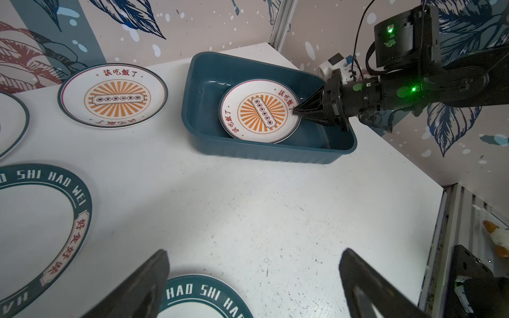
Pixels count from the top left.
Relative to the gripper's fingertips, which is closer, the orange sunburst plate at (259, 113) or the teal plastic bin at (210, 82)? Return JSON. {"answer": "orange sunburst plate"}
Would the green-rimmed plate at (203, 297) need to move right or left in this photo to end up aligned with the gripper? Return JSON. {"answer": "right"}
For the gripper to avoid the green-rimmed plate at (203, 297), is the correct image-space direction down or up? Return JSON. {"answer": "up"}
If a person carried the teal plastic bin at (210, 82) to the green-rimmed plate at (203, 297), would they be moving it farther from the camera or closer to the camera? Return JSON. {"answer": "closer"}
